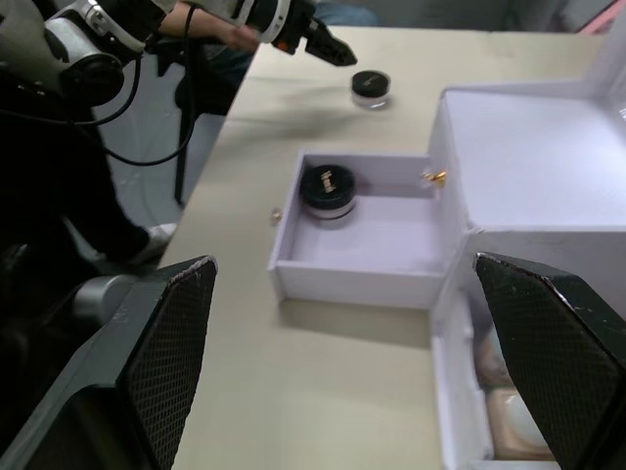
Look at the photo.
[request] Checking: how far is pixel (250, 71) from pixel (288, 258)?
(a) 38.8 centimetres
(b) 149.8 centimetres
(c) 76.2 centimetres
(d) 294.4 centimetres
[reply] (a)
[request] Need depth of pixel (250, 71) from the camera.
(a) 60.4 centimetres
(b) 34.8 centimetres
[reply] (a)
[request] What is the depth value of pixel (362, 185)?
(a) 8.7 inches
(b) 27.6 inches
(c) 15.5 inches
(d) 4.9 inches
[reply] (c)
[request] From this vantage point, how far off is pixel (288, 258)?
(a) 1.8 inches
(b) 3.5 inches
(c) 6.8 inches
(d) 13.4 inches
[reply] (d)
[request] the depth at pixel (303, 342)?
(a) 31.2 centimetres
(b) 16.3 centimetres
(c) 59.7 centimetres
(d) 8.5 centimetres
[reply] (a)
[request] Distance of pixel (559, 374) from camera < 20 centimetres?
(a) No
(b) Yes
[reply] (b)
